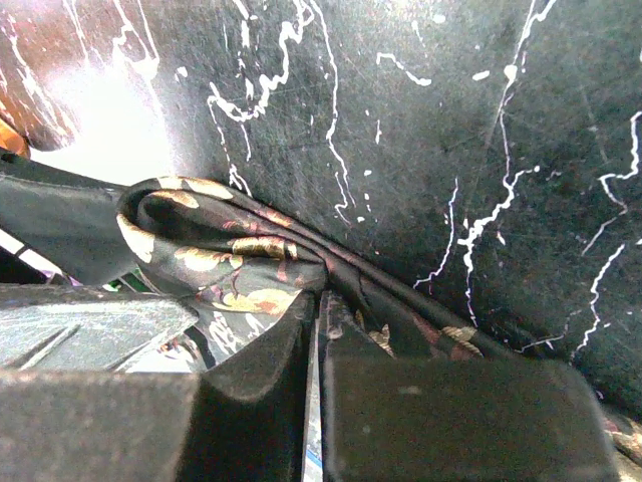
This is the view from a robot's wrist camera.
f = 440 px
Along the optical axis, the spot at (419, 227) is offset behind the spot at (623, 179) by 3.9 centimeters.
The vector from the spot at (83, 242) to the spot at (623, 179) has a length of 18.7 centimeters.
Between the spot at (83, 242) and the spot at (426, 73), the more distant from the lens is the spot at (83, 242).
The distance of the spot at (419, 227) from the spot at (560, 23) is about 5.5 centimeters.
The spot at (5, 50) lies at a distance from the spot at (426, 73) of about 26.7 centimeters.
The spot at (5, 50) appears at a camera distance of 24.9 centimeters.
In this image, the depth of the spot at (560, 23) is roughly 6.5 centimeters.
